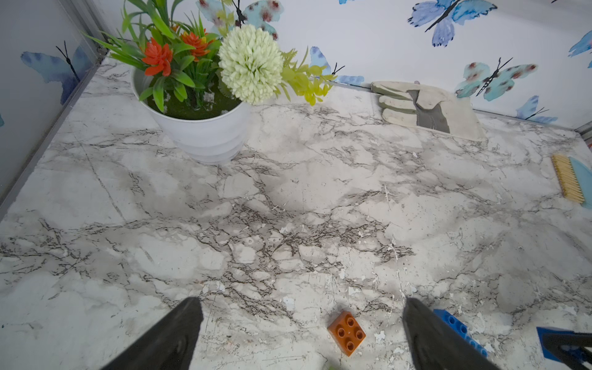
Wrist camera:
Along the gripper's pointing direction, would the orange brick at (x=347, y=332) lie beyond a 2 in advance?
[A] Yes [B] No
A
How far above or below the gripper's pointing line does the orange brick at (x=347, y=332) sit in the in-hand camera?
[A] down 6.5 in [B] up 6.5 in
A
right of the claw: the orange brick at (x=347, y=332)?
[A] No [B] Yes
B
